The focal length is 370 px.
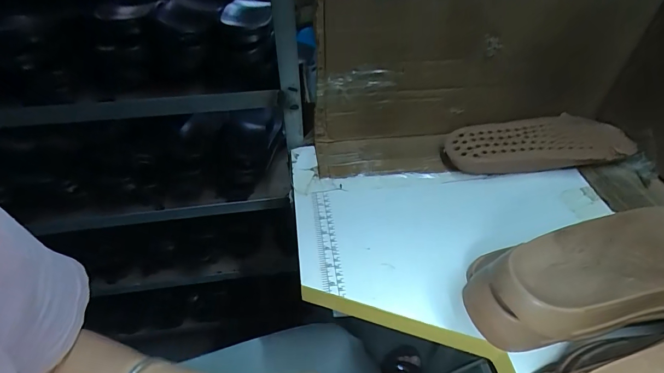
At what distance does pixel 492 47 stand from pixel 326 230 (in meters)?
0.396

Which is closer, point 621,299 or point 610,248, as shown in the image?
point 621,299

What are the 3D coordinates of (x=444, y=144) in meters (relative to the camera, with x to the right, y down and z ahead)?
(0.179, -0.067, 0.581)

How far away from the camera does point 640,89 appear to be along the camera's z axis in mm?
565

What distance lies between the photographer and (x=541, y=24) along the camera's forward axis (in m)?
0.572

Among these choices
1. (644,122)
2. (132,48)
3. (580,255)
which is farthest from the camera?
(644,122)

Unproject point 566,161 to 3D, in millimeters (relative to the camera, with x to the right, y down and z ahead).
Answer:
(362, -38, 565)

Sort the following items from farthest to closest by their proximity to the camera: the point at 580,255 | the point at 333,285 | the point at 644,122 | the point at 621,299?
the point at 644,122 → the point at 333,285 → the point at 580,255 → the point at 621,299

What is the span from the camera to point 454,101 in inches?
24.36

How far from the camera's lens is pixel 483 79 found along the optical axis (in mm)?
610

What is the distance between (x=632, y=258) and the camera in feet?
1.118

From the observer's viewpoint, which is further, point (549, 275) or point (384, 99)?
point (384, 99)

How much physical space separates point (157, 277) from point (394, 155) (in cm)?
59.2

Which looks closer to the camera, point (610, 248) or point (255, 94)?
point (610, 248)

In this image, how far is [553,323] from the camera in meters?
0.300

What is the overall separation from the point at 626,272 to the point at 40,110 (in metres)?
0.740

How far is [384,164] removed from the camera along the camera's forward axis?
1.906 feet

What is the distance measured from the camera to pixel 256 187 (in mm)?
712

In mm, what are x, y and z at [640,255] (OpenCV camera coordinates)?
(291, 65, 345)

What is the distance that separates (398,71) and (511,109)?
22.5 centimetres

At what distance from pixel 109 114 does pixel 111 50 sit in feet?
0.295

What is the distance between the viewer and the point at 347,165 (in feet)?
1.879

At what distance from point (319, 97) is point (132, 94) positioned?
27.4 cm
